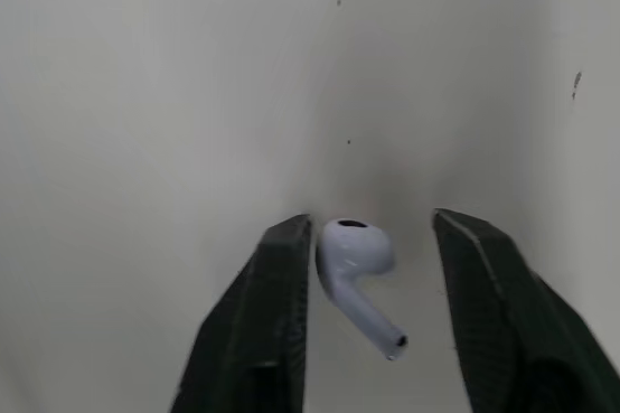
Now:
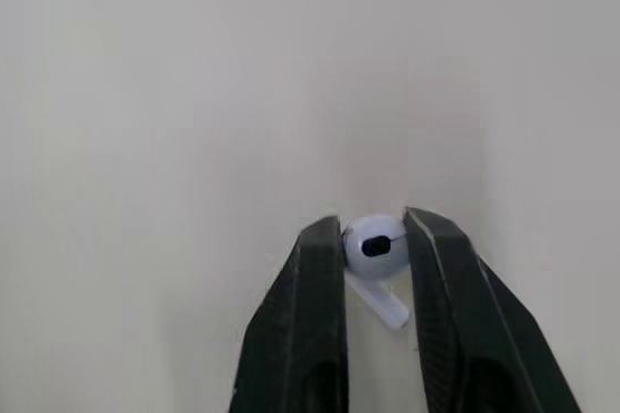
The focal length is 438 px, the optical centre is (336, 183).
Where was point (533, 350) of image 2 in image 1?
on the gripper
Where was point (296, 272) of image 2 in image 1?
on the gripper
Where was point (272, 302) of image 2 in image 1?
on the gripper
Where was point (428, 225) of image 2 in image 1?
on the gripper
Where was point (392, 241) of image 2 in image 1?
moved
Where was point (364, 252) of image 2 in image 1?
moved
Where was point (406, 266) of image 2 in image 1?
on the gripper
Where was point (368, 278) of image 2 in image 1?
moved
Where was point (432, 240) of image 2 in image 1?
on the gripper
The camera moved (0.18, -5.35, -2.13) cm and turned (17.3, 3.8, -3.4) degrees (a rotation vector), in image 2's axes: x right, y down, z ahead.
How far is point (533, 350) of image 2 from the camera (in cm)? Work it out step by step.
Same point in image 1: it moves with the camera, so can't triangulate
Depth by eye ≈ 6.2 cm
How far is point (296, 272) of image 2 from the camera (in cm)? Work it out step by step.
Same point in image 1: it moves with the camera, so can't triangulate
Depth by eye ≈ 7.4 cm
